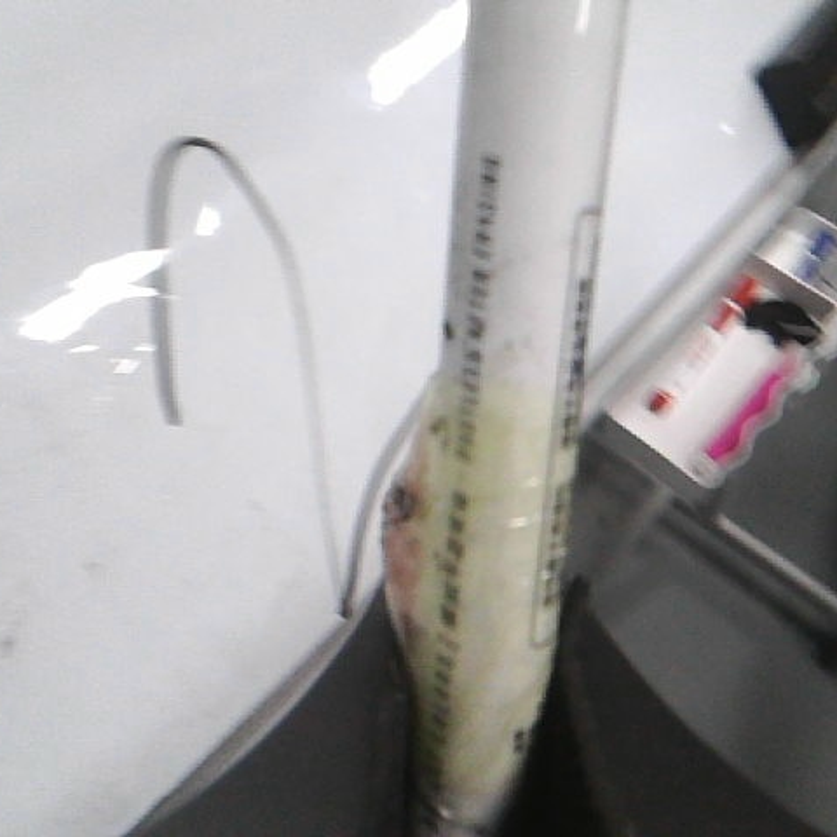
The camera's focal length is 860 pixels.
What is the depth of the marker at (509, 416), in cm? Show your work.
Real size: about 1.6 cm
Edges: (422, 407), (576, 424)
Apparent size = sqrt((576 - 422)^2 + (424 - 407)^2) = 155 px
Distance from the camera = focal length * real size / apparent size = 860 * 1.6 / 155 = 8.9 cm
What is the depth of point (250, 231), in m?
0.309
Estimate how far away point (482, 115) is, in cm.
7.7
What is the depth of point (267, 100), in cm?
31.1
